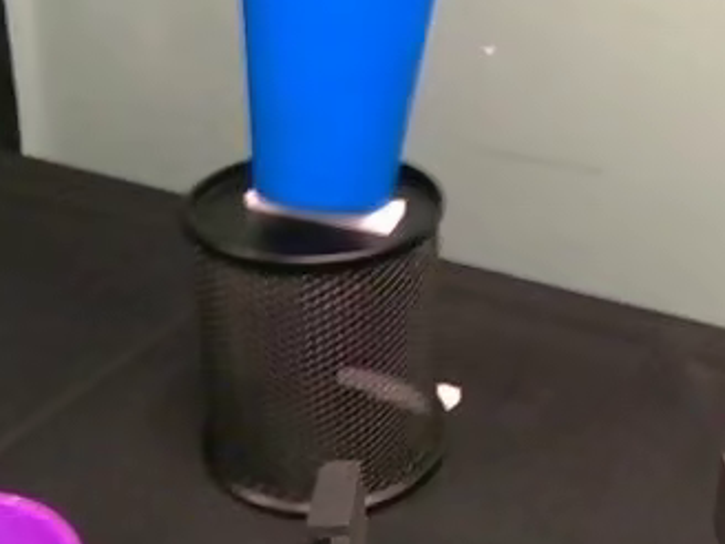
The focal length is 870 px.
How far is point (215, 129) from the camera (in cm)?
86.4
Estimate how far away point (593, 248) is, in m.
0.760
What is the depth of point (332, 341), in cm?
25.7
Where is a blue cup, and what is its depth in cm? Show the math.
Location: (332, 69)
Edge pixels: (247, 63), (419, 76)
Apparent size = √((419 - 247)² + (76 - 63)²) = 172 px
Real size ≈ 5.0 cm
Distance = focal length · real size / apparent size = 870 · 5.0 / 172 = 25.3 cm
